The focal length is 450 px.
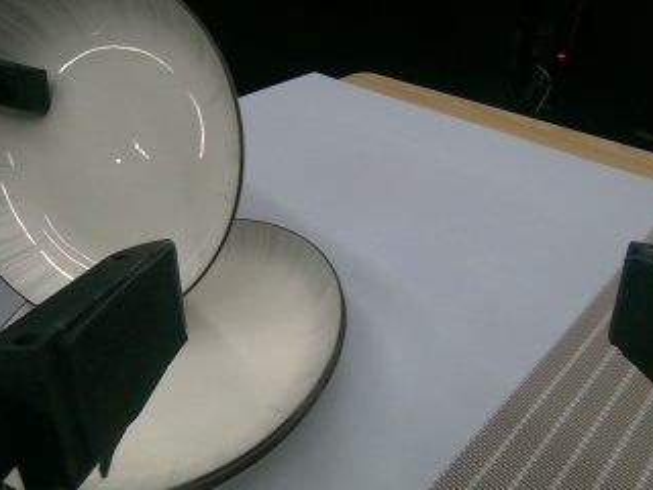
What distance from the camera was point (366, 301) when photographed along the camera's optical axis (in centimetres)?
28.2

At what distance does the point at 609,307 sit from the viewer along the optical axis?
256 mm

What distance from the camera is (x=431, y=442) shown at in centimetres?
20.6

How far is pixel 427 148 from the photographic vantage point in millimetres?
440

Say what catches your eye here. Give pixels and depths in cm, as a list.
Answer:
- striped placemat (590,409): 20.8 cm

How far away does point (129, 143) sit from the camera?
262 mm

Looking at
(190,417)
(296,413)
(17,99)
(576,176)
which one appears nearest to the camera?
(296,413)

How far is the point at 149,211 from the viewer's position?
25.8 cm

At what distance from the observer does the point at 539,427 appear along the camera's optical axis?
0.670ft

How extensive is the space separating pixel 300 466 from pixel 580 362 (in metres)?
0.155

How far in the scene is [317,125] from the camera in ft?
1.647

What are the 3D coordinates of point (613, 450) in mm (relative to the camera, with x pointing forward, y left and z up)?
(191, -131, -94)

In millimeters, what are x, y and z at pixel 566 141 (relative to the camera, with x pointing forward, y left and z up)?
(457, -258, 111)

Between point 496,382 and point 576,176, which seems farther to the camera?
point 576,176

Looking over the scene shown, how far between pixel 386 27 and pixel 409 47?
0.140 metres

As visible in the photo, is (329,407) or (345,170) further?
(345,170)

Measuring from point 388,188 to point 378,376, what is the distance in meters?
0.192

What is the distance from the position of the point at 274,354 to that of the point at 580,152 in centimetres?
37.8
